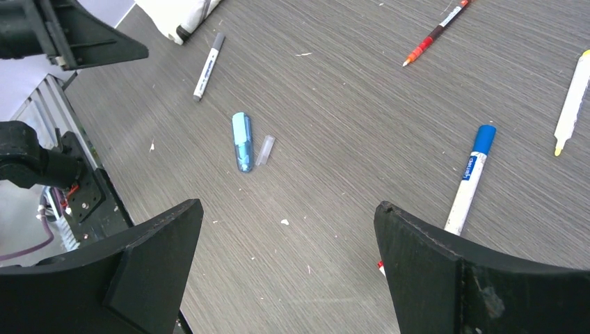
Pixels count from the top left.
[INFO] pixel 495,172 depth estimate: 30.6 centimeters
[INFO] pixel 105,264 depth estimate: 7.5 centimeters
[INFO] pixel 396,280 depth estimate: 11.8 centimeters
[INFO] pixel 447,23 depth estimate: 36.0 centimeters
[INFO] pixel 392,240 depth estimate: 12.3 centimeters
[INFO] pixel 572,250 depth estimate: 26.8 centimeters
